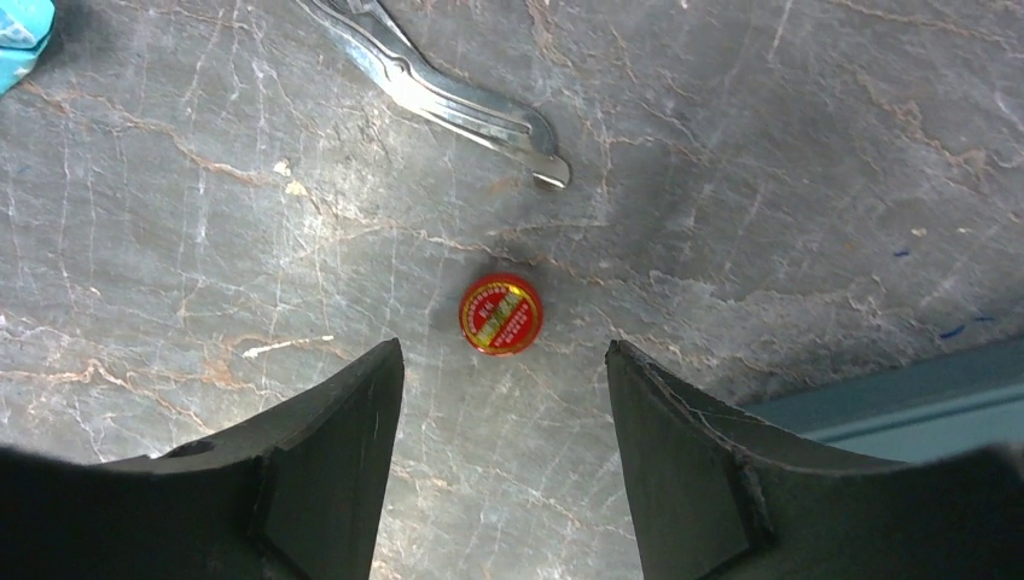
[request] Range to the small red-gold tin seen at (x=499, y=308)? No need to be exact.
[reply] 16 cm.
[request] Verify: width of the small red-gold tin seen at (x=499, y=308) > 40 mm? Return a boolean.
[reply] False
